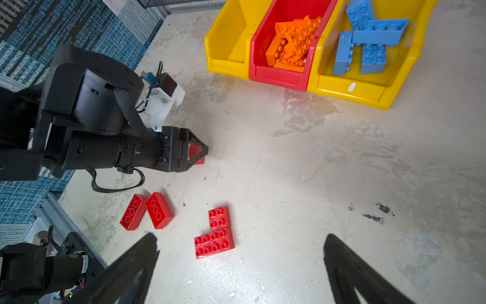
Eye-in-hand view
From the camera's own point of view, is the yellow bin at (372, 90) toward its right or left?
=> right
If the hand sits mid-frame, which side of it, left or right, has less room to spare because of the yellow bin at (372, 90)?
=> right
